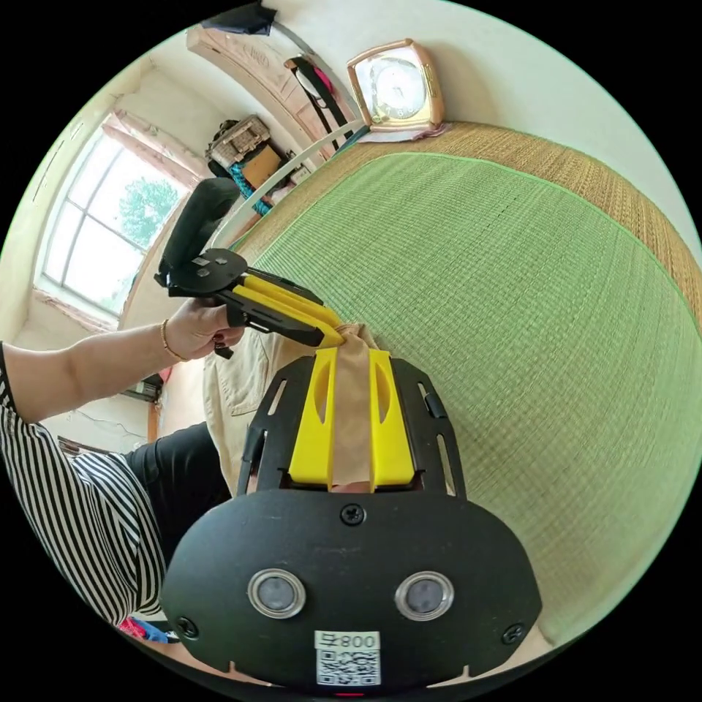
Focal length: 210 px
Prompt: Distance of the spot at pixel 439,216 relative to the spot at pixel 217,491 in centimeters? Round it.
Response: about 60 centimetres

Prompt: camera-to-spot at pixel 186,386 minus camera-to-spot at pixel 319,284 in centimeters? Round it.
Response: about 147 centimetres

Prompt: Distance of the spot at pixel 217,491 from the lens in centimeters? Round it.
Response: about 29 centimetres

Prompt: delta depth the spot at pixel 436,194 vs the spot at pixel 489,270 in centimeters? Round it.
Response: about 7 centimetres

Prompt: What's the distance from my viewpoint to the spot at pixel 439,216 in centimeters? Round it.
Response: about 25 centimetres

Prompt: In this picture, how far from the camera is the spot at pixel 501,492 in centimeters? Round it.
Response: about 13 centimetres

